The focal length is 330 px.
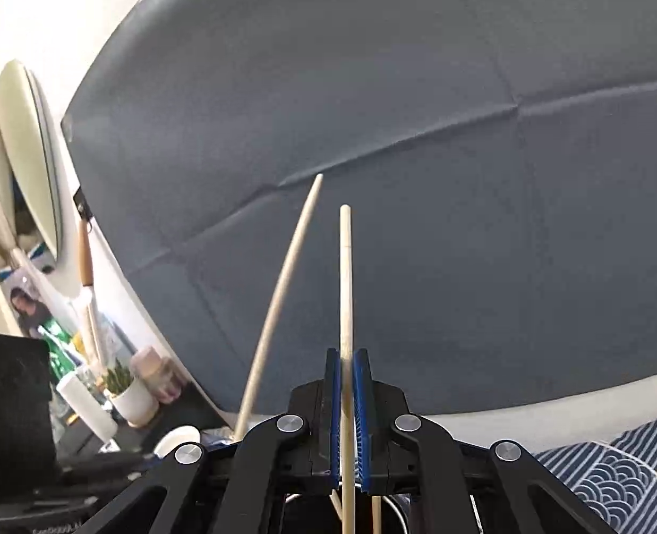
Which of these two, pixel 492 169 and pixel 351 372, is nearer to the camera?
pixel 351 372

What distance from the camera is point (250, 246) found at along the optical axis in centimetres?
33.5

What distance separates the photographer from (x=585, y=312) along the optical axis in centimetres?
22.6

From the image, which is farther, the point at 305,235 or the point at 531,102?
the point at 305,235

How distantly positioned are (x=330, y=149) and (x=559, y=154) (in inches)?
7.06

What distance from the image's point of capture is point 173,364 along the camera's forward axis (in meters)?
0.551

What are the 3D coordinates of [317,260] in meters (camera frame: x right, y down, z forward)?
(-0.011, -0.007, 0.310)

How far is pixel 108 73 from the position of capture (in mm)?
305

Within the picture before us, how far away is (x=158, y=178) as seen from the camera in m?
0.347

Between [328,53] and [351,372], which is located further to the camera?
[328,53]

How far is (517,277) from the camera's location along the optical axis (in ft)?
0.789

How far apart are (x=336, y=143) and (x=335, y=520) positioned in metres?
0.277

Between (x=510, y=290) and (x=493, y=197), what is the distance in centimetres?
8.4

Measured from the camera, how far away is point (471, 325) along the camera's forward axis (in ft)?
0.917

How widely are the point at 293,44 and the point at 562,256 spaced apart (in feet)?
0.910

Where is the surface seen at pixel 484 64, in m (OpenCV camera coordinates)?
(0.106, -0.142, 0.177)

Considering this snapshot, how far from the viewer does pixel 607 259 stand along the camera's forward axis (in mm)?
198

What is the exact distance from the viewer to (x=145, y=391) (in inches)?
19.92

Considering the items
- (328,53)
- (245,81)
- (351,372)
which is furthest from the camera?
(245,81)

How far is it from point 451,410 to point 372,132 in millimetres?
317

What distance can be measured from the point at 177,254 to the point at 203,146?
15.8 cm

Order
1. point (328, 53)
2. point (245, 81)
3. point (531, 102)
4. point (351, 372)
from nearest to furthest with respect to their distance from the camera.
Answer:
point (351, 372)
point (531, 102)
point (328, 53)
point (245, 81)

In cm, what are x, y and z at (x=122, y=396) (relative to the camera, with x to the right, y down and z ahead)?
(-37.0, 22.6, 46.5)
